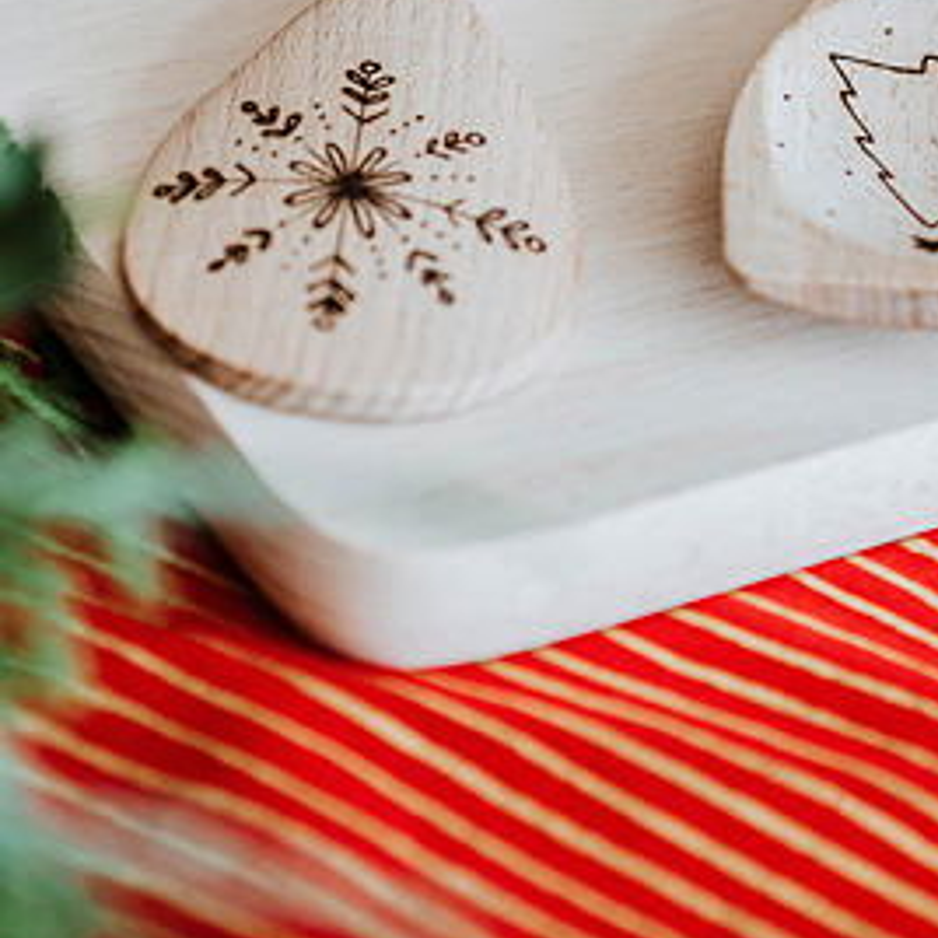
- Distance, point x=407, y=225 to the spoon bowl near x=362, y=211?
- About 0.7 centimeters
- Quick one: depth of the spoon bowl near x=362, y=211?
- About 48.6 centimeters
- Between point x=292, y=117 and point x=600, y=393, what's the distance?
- About 6.0 centimeters
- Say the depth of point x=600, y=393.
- About 47.9 centimeters
